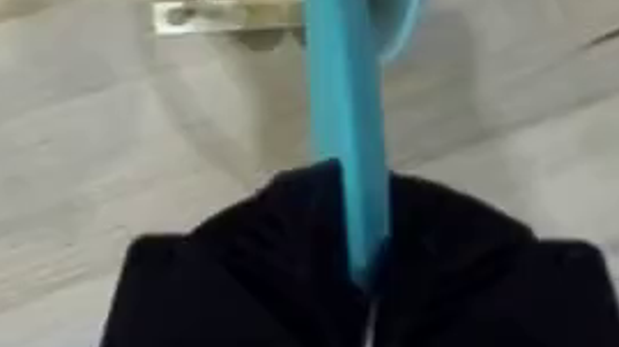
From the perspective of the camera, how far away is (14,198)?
43.1cm

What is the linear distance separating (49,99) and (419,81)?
7.38 inches

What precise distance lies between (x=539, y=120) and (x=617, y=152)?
0.163 feet

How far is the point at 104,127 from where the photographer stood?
1.405ft

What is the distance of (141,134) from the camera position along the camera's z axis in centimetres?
43.1

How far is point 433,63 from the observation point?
43.8 centimetres

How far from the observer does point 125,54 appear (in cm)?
42.2

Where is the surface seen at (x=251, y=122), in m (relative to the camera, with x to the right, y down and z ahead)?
(-0.029, -0.026, 0.435)

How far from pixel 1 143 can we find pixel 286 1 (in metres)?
0.16

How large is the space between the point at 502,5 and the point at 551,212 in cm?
11.8

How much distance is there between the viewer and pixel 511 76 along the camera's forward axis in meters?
0.44

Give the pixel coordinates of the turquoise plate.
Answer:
(344, 74)

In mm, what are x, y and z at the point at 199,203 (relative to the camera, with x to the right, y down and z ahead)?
(-56, 15, 441)

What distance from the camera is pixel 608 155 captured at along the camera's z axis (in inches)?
18.03

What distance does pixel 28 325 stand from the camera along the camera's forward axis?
0.45 m
